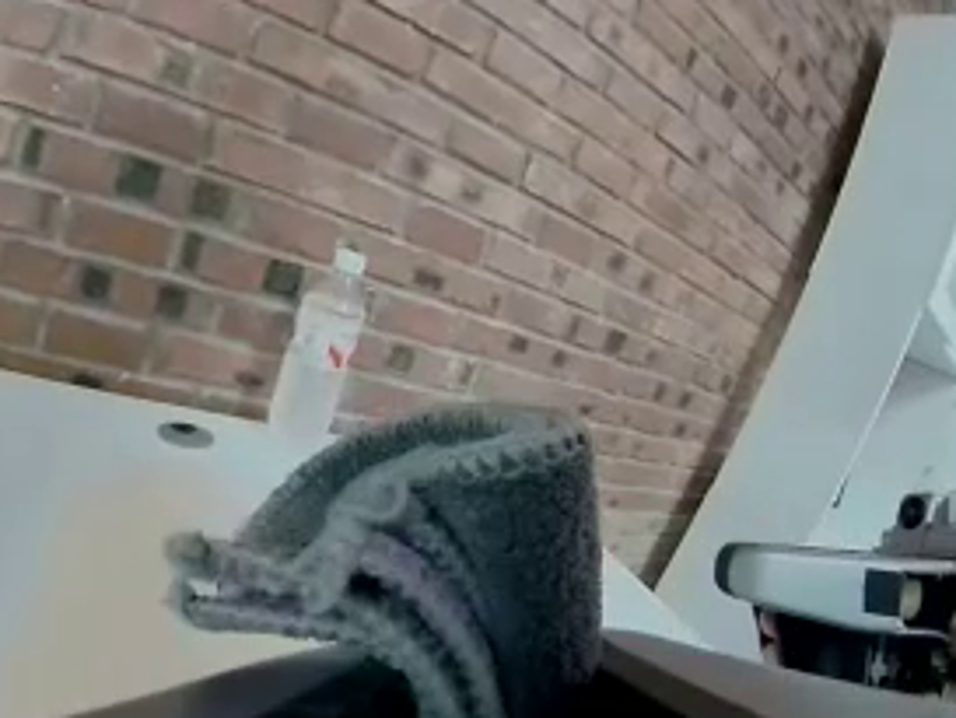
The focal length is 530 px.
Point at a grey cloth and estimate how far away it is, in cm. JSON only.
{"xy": [439, 541], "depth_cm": 6.9}
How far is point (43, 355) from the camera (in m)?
0.469
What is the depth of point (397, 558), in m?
0.069
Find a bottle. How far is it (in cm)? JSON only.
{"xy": [330, 320], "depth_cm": 53.3}
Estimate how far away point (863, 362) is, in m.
0.901
